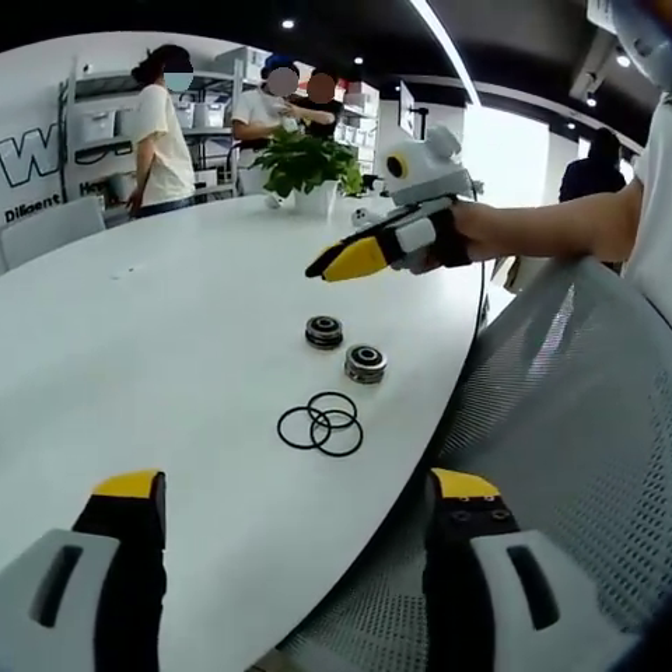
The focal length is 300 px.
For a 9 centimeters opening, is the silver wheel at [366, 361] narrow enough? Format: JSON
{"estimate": true}
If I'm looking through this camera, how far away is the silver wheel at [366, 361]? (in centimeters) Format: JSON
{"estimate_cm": 28}
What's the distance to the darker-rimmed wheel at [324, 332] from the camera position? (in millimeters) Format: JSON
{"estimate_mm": 321}
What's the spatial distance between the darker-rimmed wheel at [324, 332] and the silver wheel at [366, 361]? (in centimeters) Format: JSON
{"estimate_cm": 6}
